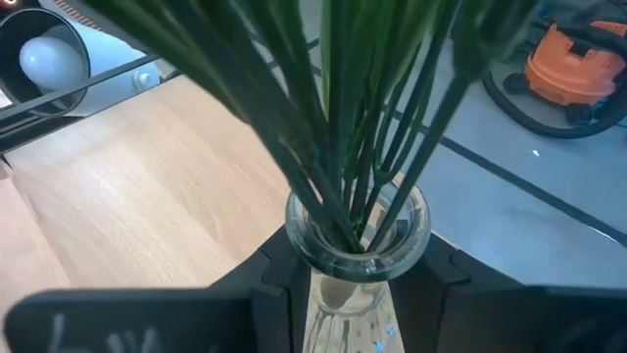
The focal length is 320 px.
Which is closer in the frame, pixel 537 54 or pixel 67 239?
pixel 67 239

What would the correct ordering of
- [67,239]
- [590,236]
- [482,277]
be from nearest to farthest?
[482,277], [67,239], [590,236]

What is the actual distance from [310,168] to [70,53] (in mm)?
414

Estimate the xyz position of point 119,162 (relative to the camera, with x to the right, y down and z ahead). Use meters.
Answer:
(-0.162, -0.012, 0.264)

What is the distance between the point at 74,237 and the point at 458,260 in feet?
0.823

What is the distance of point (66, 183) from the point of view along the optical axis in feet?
0.819

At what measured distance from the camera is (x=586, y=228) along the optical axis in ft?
5.002

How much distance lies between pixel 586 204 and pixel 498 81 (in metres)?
1.034

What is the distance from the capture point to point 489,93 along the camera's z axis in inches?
86.04

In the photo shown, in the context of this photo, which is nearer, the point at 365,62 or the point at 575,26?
the point at 365,62

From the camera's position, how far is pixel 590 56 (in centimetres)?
184.3

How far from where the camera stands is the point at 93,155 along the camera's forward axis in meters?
0.268

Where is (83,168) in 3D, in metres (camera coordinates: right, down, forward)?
(-0.189, -0.007, 0.260)

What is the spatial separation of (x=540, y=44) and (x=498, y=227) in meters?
1.427

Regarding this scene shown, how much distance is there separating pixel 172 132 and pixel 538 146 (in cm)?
218.1

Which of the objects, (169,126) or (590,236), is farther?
(590,236)

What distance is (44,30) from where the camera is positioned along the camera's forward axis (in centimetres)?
34.4

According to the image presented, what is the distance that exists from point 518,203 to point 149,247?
1.809m

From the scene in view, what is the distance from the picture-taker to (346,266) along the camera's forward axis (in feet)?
0.252

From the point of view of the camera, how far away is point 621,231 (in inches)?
60.24

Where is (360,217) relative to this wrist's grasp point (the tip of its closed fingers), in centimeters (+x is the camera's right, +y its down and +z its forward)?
(0.2, -0.8, -2.8)

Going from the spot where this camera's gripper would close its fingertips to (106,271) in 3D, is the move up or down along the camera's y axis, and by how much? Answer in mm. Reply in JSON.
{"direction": "down", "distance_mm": 43}

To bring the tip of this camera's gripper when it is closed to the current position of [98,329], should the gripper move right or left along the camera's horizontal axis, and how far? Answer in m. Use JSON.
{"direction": "left", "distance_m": 0.034}

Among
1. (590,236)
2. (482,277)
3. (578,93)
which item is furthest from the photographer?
(578,93)

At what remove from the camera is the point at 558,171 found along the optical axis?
176.5 centimetres

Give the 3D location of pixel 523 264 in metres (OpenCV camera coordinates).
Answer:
(0.939, 0.389, 1.393)

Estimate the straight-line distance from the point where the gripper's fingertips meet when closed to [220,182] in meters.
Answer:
0.170
